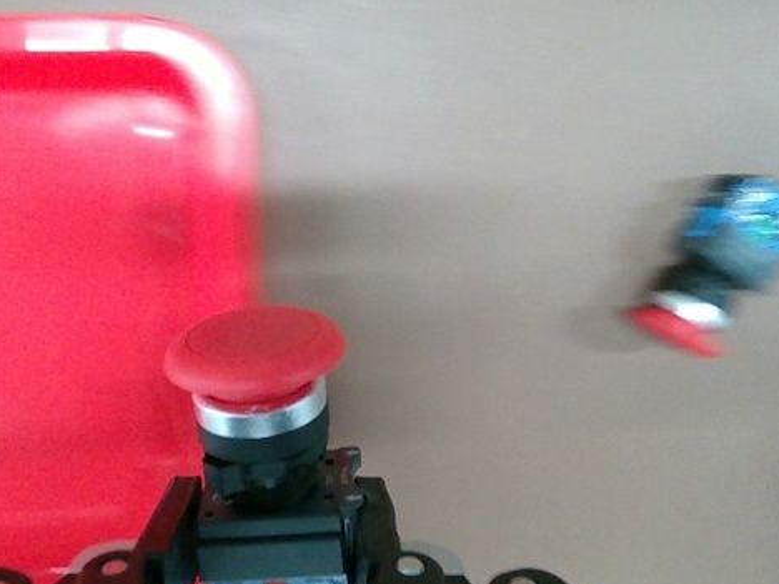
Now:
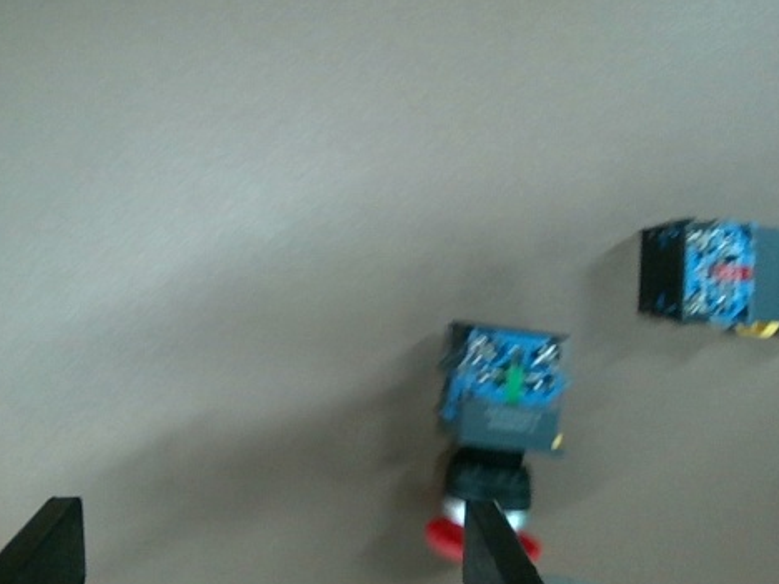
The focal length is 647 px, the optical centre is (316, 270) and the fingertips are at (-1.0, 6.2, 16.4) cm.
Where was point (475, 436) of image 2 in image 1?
[715, 254]
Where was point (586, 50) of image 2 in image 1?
out of view
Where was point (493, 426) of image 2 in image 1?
[728, 255]
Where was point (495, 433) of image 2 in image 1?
[727, 260]
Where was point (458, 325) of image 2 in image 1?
[730, 176]
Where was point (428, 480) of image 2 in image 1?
[636, 279]
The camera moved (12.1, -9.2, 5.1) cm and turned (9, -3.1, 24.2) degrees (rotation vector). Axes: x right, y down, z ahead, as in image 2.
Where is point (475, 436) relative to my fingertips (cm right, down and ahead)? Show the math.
In image 1: (715, 254)
Lens distortion: small
Corrected for the turn = (715, 254) rotated by (-9, 3.1, -24.2) degrees = (737, 180)
Disparity in x = 737 - 475 = 262 px
Pixels from centre = 737 - 316 = 421 px
Depth = (focal length × move right - pixels from centre × move ahead) / disparity = (647 × 12.1 - 421 × 5.1) / 262 = (7828.7 - 2147.1) / 262 = 5681.6 / 262 = 21.7 cm
Right of the camera = (x - centre x) × depth / focal length = (475 - 316) × 21.7 / 647 = 5.3 cm
Down from the camera = (y - centre y) × depth / focal length = (436 - 270) × 21.7 / 647 = 5.6 cm
From the fingertips = (right, down, depth) - fingertips = (5.3, 5.6, 21.7) - (-1.0, 6.2, 16.4) = (6.3, -0.6, 5.3) cm
Would closing now pinch that exact spot? no
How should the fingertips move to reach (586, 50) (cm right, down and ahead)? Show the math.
In image 1: out of view, so can't triangulate
Depth by eye ≈ 24.2 cm
Right of the camera = (x - centre x) × depth / focal length = (586 - 316) × 24.2 / 647 = 10.1 cm
Down from the camera = (y - centre y) × depth / focal length = (50 - 270) × 24.2 / 647 = -8.2 cm
From the fingertips = (right, down, depth) - fingertips = (10.1, -8.2, 24.2) - (-1.0, 6.2, 16.4) = (11.1, -14.4, 7.8) cm
Would closing now pinch that exact spot? no
